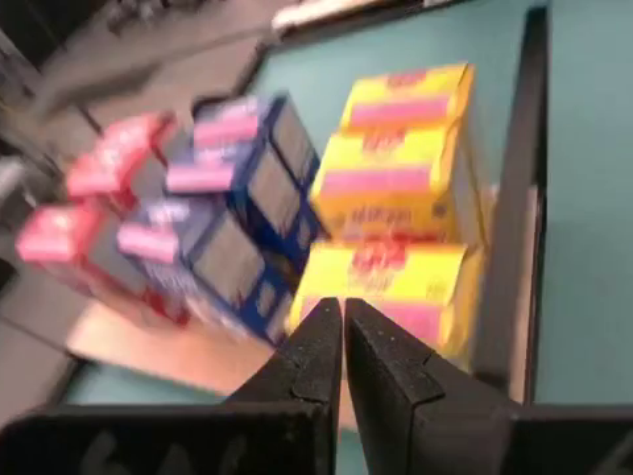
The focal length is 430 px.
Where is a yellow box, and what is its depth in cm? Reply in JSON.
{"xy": [394, 190], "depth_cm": 19.8}
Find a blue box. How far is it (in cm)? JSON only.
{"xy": [236, 172], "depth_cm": 25.8}
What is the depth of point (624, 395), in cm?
24.9
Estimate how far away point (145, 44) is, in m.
4.052
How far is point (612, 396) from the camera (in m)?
0.252
